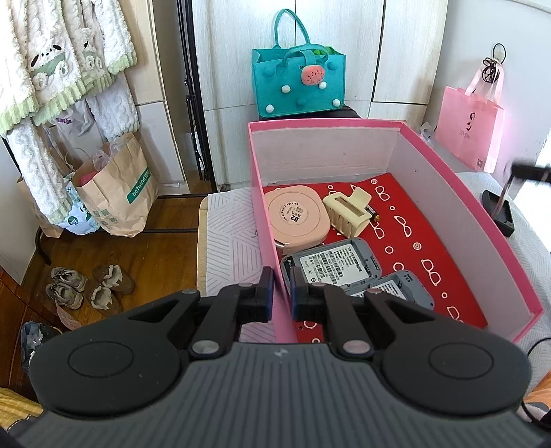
So how far away from us is the grey batteries at x=332, y=265 in this picture (m)?
=> 0.253
distance from camera to the pink compact at x=297, y=215 (m)?
=> 0.276
How far is the spot at x=153, y=44 from where the picture was taken (m)?
=> 0.745
How far away does the pink bag at x=470, y=133 sit from the point where this was shot (m)?
=> 0.748
Work out how far the brown paper bag at x=117, y=193 is from the camera's viewpoint. In m, please.
=> 0.810
how far away is the spot at x=471, y=106 from the camera in this shot
In m, please.
=> 0.722
Where along the depth axis is the spot at x=328, y=405, counting from the camera (m)?
=> 0.041
